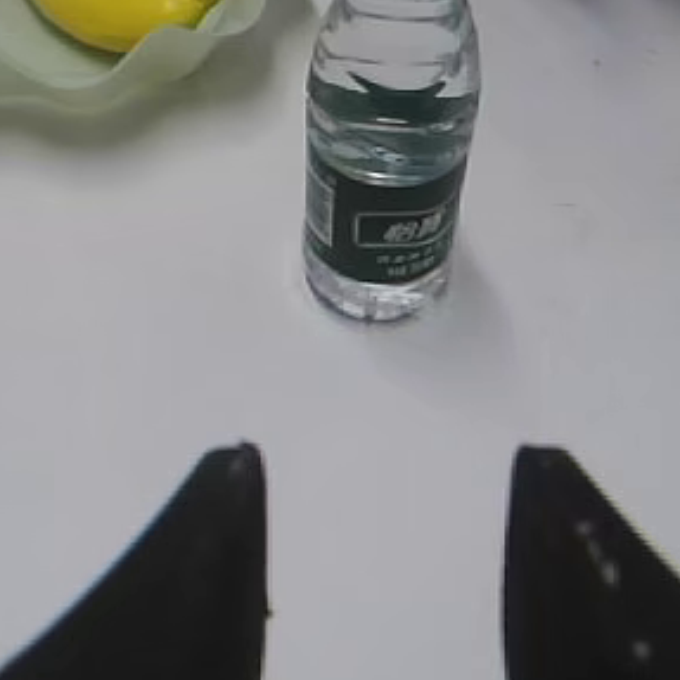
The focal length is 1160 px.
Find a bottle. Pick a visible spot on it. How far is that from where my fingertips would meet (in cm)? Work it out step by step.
Where the fingertips would meet: at (381, 523), depth ≈ 12.0 cm
Bottle: at (392, 131), depth ≈ 37.8 cm
Ahead = object depth − fingertip depth = 37.8 − 12.0 = 25.8 cm
Right of the fingertips ≈ 0.8 cm
Down from the fingertips ≈ -5.9 cm
Straight-line distance = √(ahead² + right² + down²) = √(25.8² + 0.8² + (-5.9)²) = 26.5 cm
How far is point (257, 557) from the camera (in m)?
0.11
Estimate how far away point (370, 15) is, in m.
0.36
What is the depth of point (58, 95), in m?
0.49
